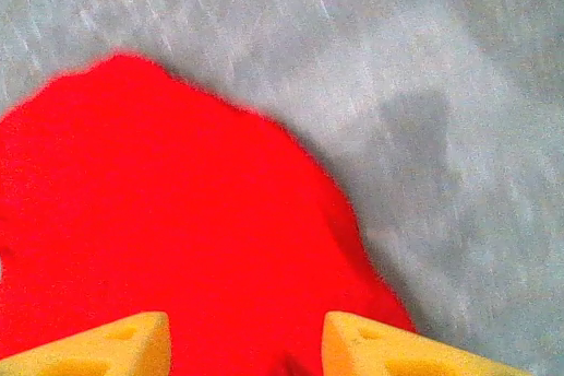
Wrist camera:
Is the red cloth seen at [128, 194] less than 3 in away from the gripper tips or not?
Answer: no
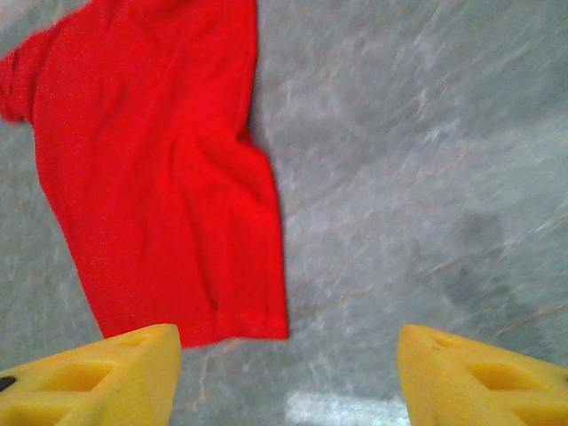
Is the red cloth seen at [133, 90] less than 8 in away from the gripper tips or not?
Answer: no
